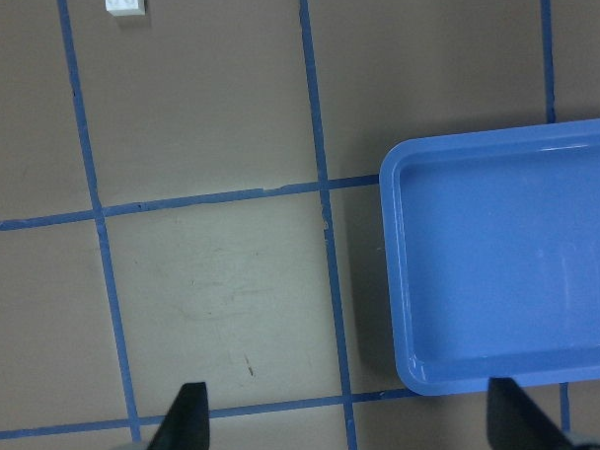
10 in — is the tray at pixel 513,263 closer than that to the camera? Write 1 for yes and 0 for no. 0
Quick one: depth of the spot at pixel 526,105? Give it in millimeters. Somewhere near 466 mm.
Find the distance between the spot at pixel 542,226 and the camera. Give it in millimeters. The camera is 478 mm from the spot at pixel 542,226.
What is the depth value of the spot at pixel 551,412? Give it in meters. About 0.506 m.
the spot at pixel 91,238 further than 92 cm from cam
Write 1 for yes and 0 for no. 0
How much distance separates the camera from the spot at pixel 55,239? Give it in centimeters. The camera is 49.7 cm from the spot at pixel 55,239.
